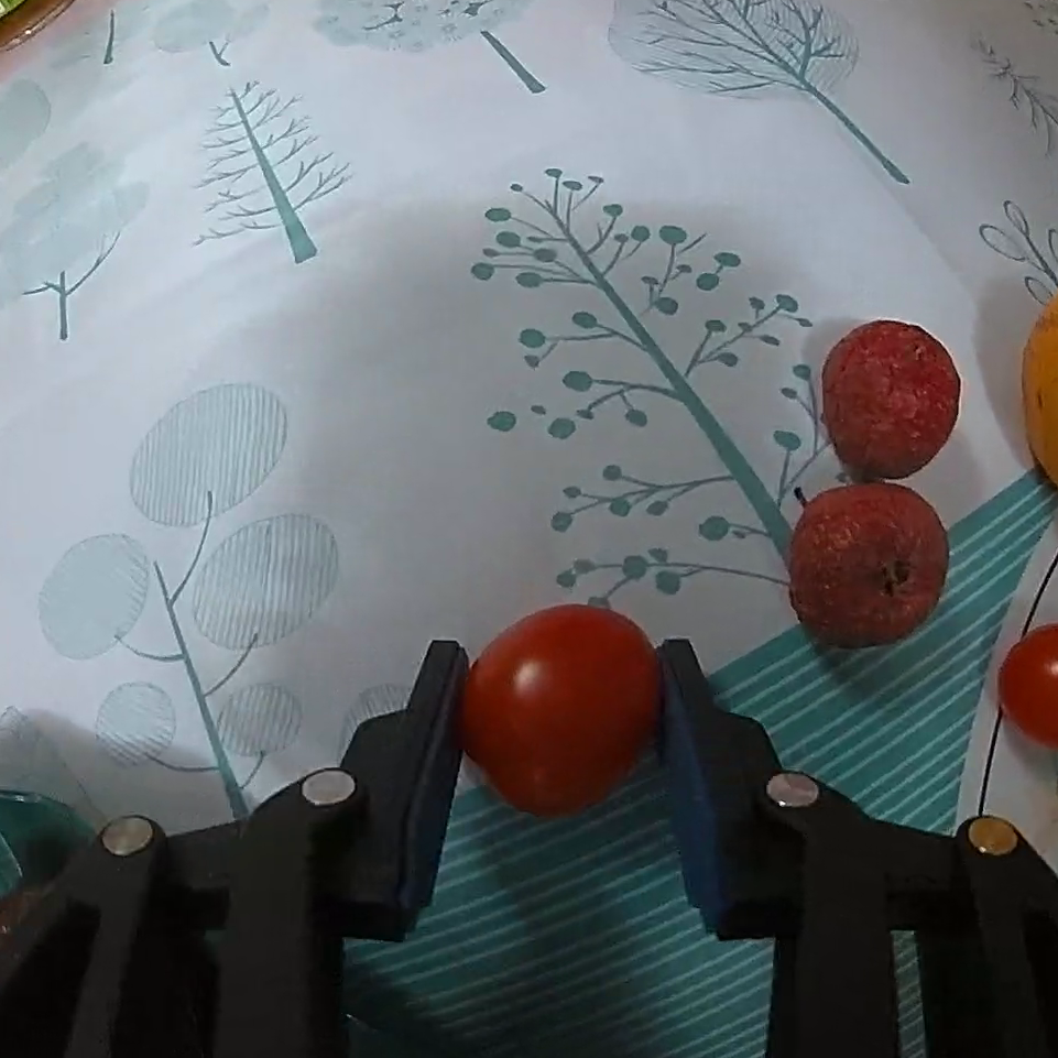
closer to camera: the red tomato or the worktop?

red tomato

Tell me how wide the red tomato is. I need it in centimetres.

3.6

